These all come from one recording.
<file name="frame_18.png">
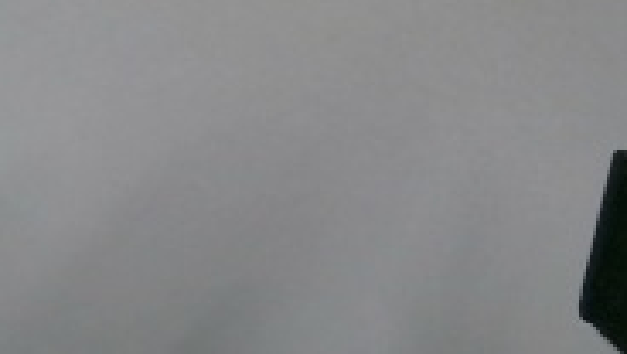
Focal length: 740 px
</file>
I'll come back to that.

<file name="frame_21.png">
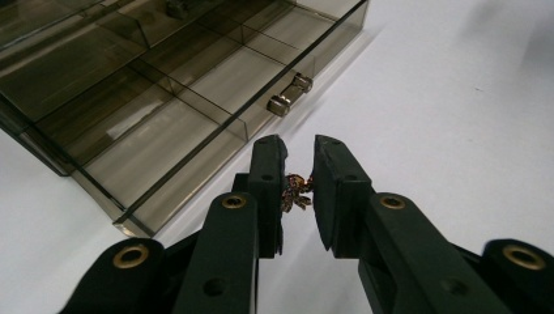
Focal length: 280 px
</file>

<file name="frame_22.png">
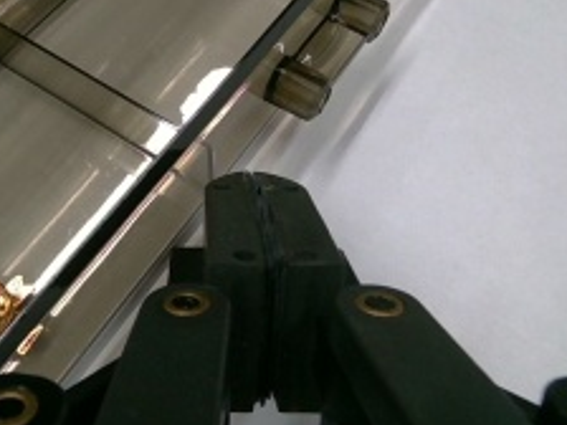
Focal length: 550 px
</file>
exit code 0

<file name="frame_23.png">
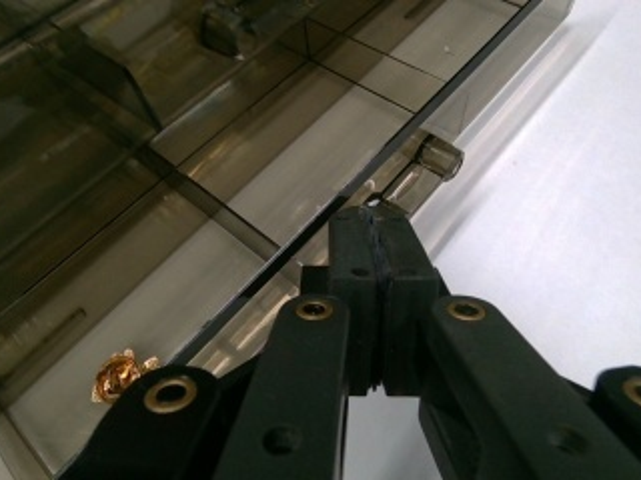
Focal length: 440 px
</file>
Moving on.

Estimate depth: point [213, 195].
About 0.142 m.

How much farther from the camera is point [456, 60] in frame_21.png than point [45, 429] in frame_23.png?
0.099 m.

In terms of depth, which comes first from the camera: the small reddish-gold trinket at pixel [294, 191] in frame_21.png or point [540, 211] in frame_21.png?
The small reddish-gold trinket at pixel [294, 191] in frame_21.png.

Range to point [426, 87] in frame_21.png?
About 0.196 m.

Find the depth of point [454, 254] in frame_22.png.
About 0.116 m.

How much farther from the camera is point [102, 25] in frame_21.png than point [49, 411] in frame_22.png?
0.091 m.

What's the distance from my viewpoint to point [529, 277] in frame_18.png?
About 0.155 m.

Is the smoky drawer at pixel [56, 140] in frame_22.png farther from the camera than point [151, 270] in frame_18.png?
No.

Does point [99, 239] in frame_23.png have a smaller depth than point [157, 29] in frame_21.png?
Yes.

